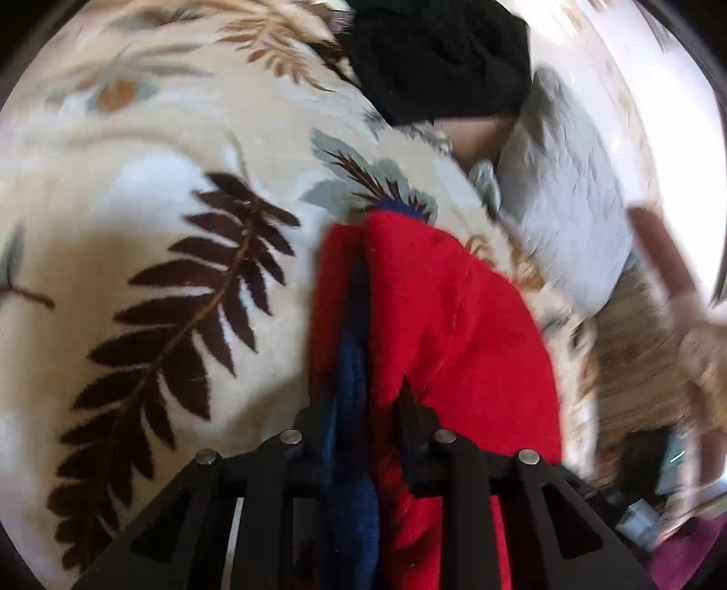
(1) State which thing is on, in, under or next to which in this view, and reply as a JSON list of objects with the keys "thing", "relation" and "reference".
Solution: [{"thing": "red fabric", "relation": "on", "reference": "leaf-print cloth"}, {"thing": "blue fabric", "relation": "next to", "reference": "red fabric"}, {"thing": "black item", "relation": "next to", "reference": "grey cushion-like item"}]
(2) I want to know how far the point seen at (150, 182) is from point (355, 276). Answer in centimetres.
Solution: 10.7 cm
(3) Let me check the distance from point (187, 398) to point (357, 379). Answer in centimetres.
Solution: 6.5 cm
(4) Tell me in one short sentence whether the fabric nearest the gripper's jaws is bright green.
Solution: No, it isn't bright green.
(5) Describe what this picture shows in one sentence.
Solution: A black gripper reaches toward folded red and blue fabric lying on a cream cloth printed with leaves, with a grey cushion-like item, a black item and blurry clutter beyond.
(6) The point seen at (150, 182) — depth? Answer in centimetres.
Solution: 8.0 cm
